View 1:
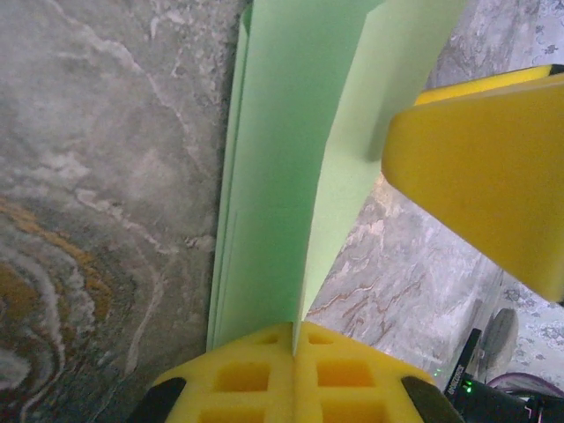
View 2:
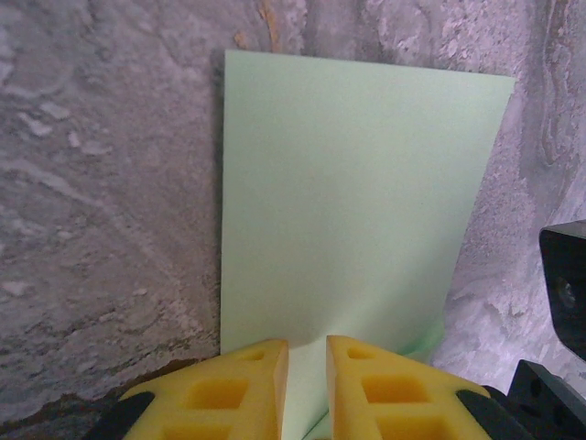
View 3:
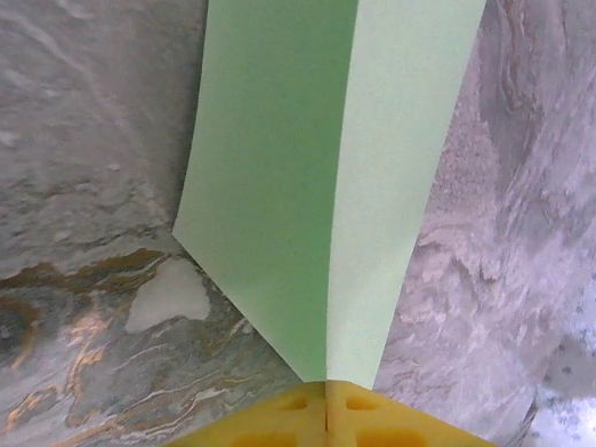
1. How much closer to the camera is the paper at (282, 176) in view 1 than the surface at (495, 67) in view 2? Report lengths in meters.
0.024
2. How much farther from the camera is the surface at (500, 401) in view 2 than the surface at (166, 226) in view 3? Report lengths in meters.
0.027
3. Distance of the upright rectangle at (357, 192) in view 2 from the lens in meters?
0.085
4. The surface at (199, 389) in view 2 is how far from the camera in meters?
0.069
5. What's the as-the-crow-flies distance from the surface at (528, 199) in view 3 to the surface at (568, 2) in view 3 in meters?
0.105
